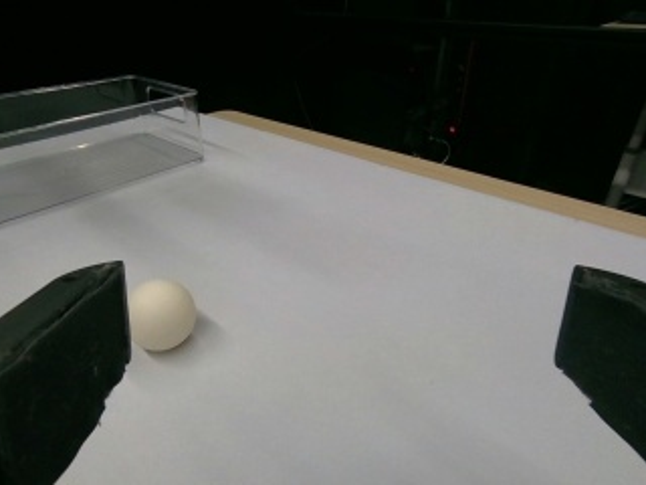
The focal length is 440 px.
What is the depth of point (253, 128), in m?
0.619
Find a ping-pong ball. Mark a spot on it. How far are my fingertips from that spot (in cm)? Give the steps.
Where the fingertips would meet: at (332, 267), depth ~ 11.2 cm
Ping-pong ball: at (164, 314), depth ~ 23.1 cm
Forward = object depth - fingertip depth = 23.1 - 11.2 = 11.9 cm
Right of the fingertips ~ -7.9 cm
Down from the fingertips ~ 3.1 cm
Straight-line distance = sqrt(forward**2 + right**2 + down**2) = sqrt(11.9**2 + (-7.9)**2 + 3.1**2) = 14.6 cm
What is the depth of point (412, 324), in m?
0.266
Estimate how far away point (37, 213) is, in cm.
40.6
